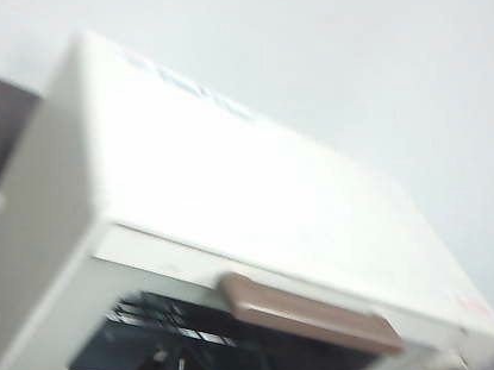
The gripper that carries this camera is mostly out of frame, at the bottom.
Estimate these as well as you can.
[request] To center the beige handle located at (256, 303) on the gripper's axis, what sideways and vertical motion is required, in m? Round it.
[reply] 0.04 m to the right; 0.06 m down
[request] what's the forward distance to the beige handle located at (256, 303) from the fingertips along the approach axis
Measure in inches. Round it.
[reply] 6 in
